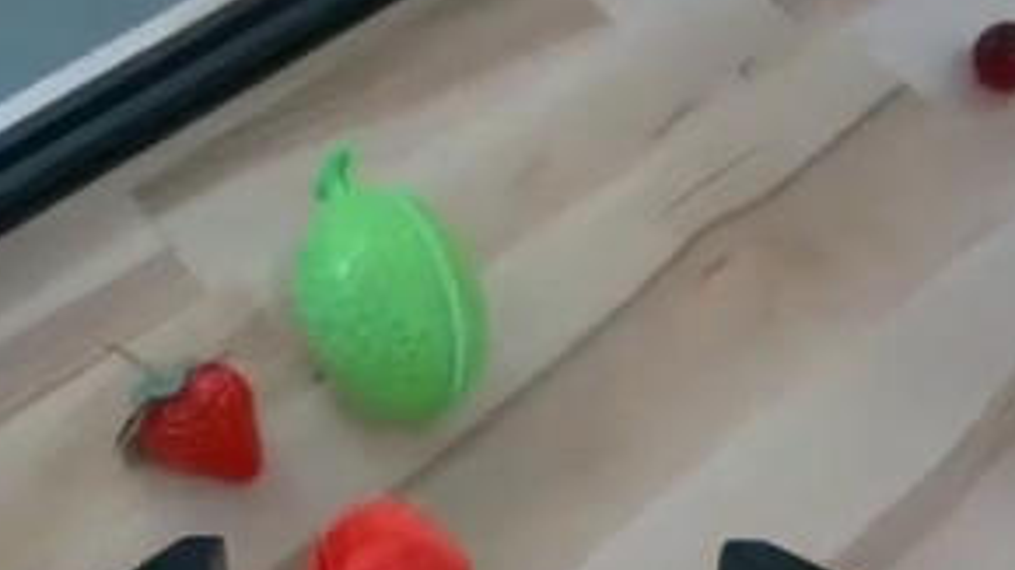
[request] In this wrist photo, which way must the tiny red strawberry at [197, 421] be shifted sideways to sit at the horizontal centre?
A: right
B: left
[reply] A: right
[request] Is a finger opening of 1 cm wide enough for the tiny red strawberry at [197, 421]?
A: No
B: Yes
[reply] A: No
